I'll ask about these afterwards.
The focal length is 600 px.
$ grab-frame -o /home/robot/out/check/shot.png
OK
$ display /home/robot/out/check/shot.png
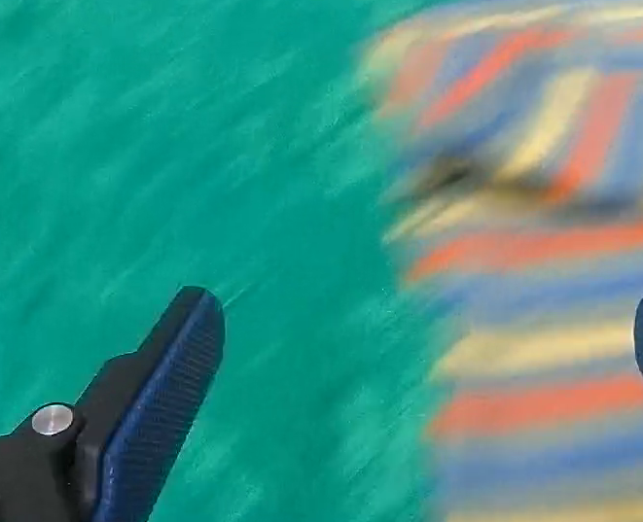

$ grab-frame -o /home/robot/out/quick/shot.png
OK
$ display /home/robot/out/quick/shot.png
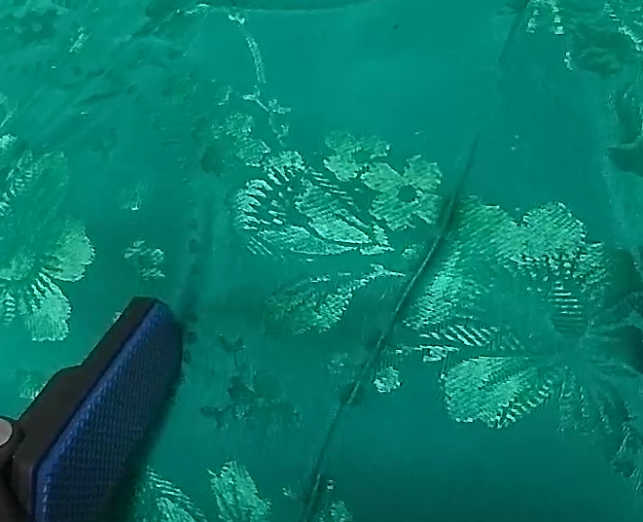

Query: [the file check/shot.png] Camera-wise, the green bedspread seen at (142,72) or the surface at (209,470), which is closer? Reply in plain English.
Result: Of the green bedspread seen at (142,72) and the surface at (209,470), the camera is closer to the surface at (209,470).
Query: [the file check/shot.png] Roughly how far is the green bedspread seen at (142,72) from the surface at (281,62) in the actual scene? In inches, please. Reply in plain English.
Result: Measured point to point, the green bedspread seen at (142,72) and the surface at (281,62) are 4.8 inches apart.
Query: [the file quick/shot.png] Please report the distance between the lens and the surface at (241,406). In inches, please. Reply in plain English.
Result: The depth of the surface at (241,406) is 4.0 inches.
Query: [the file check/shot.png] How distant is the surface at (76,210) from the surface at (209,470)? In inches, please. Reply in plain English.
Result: The distance from the surface at (209,470) to the surface at (76,210) is 8.0 inches.
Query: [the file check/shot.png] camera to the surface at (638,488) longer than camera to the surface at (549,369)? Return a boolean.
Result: false
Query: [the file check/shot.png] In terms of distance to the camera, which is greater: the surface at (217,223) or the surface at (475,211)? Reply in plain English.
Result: From the camera's viewpoint, the farther of the surface at (217,223) and the surface at (475,211) is the surface at (217,223).
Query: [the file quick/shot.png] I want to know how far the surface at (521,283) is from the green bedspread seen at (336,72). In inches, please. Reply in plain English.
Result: In the real scene, the surface at (521,283) and the green bedspread seen at (336,72) are separated by 2.4 inches, point to point.
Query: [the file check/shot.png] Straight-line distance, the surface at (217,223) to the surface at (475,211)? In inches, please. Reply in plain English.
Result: distance from the surface at (217,223) to the surface at (475,211) is roughly 5.8 inches
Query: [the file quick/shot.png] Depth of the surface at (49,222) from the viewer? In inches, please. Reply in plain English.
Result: Measured from the camera, the surface at (49,222) is 4.6 inches away.
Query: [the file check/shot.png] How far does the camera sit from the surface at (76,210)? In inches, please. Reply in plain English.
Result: The estimated depth of the surface at (76,210) from the camera is 15.0 inches.
